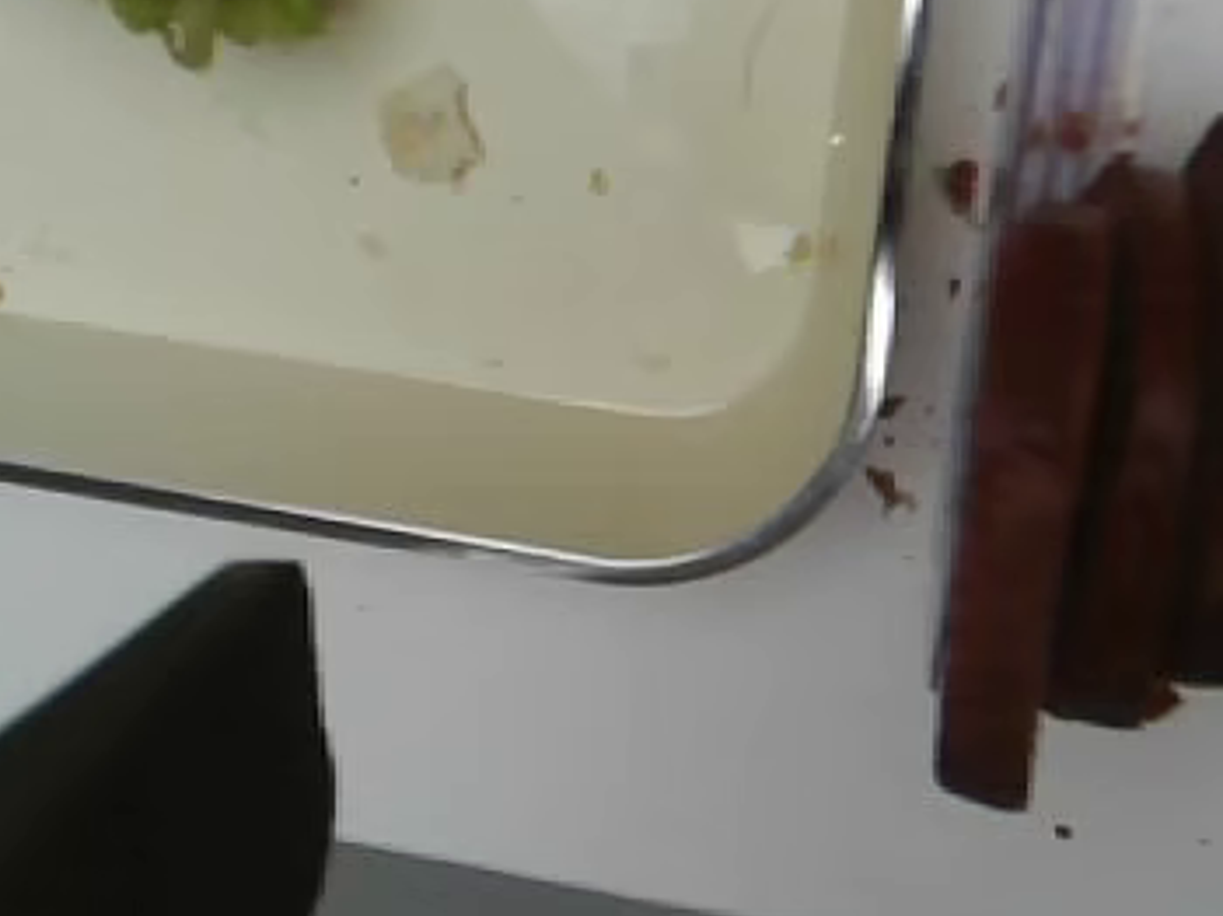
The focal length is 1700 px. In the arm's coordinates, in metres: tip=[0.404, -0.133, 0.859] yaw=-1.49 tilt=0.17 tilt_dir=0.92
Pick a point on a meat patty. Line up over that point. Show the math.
Meat patty: at (1036, 368)
Where the gripper would land: (938, 304)
Gap right in the image ≈ 0.012 m
Gap up in the image ≈ 0.014 m, ignoring height (the point only appears below the landing spot because of the viewpoint)
Image right, in the arm's axes = (cos(yaw), sin(yaw)) = (cos(-1.49), sin(-1.49)) = (0.081, -0.997)
Image up, in the arm's axes = (-sin(yaw), cos(yaw)) = (0.997, 0.081)
Move = gap right · image right + gap up · image up = 0.012 · (0.081, -0.997) + 0.014 · (0.997, 0.081) = (0.015, -0.011) m
Goal = tip + move = (0.404, -0.133) + (0.015, -0.011) = (0.419, -0.144) m
Length of the move = √(0.015² + (-0.011)²) = 0.019 m
Lined up already (within 0.02 m)? 0.019 < 0.02, so yes
